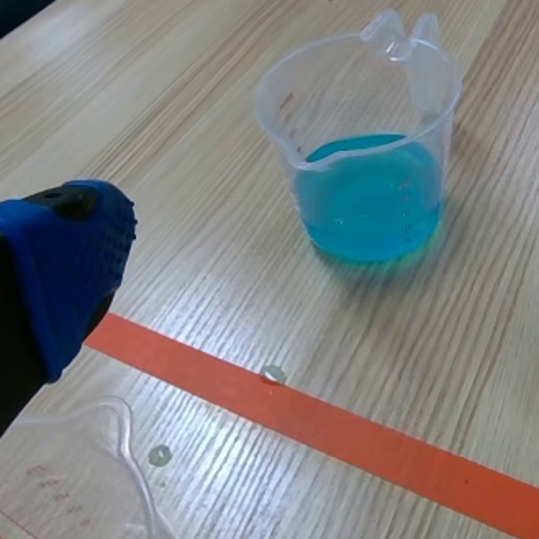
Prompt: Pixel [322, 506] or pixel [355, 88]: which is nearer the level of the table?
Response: Pixel [322, 506]

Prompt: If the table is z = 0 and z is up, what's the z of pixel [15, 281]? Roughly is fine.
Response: Approx. 19 cm

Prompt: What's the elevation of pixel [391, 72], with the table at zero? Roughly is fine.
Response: Approx. 7 cm

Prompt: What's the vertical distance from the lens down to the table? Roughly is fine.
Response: Approx. 26 cm

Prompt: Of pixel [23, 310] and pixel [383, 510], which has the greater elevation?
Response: Pixel [23, 310]

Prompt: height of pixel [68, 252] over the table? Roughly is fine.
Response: Approx. 19 cm

